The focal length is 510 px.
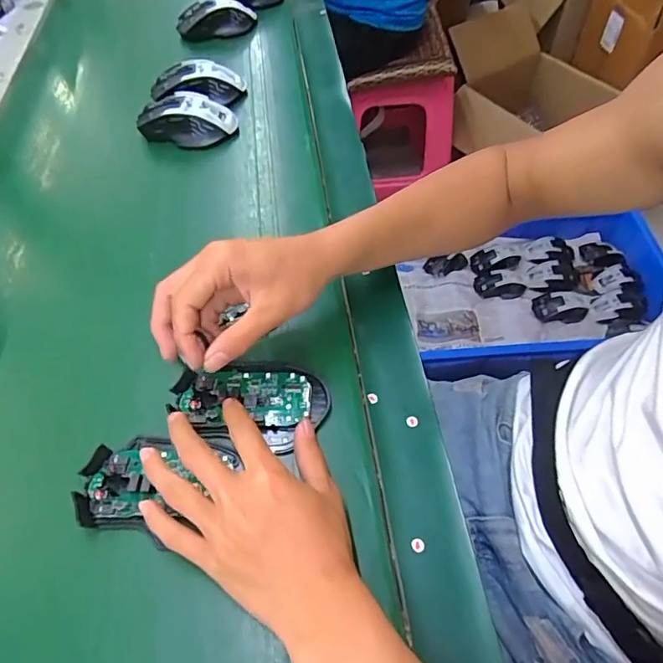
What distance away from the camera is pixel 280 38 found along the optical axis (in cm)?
74.9

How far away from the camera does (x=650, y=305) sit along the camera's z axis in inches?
40.52

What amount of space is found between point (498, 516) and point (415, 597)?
0.17 meters

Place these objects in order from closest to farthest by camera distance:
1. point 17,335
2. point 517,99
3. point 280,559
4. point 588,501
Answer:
point 280,559 < point 588,501 < point 17,335 < point 517,99

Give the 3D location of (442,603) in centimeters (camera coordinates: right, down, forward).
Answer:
(6.7, 16.5, 30.8)

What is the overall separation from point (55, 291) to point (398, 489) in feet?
1.45

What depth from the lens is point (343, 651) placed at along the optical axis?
0.848 feet

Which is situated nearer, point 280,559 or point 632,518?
point 280,559

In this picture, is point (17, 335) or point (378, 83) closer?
point (17, 335)

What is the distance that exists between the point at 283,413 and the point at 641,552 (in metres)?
0.28

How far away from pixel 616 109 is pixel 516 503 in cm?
32.6

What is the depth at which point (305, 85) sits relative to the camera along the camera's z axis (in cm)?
66.5

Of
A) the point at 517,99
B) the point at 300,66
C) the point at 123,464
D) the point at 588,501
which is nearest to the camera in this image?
the point at 123,464

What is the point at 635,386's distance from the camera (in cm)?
38.7

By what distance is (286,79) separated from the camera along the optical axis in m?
0.68

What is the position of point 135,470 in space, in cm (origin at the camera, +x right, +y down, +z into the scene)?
(-13.8, 9.8, 35.8)

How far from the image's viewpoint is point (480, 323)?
1.09 metres

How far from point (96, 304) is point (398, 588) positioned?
453 mm

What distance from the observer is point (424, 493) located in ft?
1.12

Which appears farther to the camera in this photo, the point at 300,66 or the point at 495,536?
the point at 300,66

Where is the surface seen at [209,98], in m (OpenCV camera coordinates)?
(-0.145, -0.278, 0.608)

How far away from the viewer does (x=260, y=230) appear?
1.691 ft

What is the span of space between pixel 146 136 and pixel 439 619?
0.57 metres
